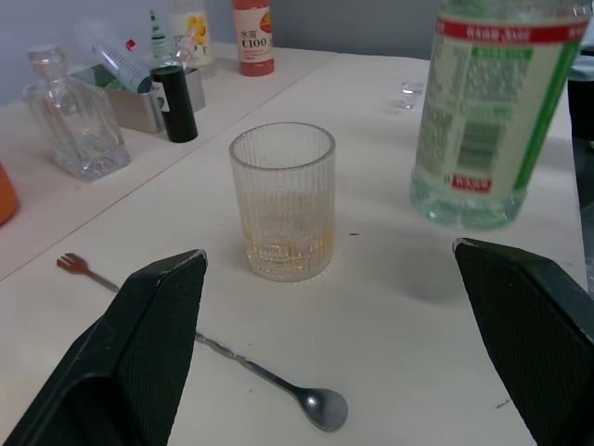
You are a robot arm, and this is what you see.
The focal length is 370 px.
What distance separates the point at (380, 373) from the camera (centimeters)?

20.3 centimeters

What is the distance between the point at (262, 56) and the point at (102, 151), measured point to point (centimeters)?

34.6 centimeters

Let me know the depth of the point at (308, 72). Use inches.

25.3 inches

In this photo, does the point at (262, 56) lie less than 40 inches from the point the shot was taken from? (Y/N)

Y

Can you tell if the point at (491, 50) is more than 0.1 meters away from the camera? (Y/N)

Y

